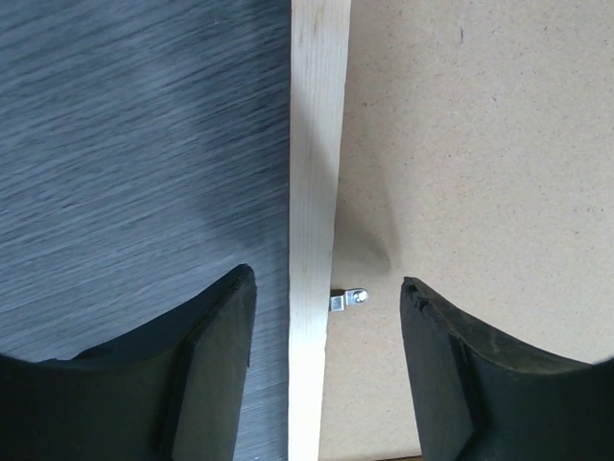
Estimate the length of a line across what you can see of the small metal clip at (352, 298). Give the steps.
Physical size ≈ 1.6 cm
Edge pixels: (330, 302), (367, 297)
Size in the image = sqrt((367 - 330)^2 + (302 - 297)^2) = 37 px
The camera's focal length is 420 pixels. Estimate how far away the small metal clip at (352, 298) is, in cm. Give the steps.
Distance = focal length * physical size / size in the image = 420 * 1.6 / 37 = 18.2 cm
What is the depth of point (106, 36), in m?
0.115
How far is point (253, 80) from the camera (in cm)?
12.6
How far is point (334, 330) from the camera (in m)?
0.186
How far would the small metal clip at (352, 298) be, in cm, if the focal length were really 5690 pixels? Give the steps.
Distance = focal length * physical size / size in the image = 5690 * 1.6 / 37 = 246.1 cm
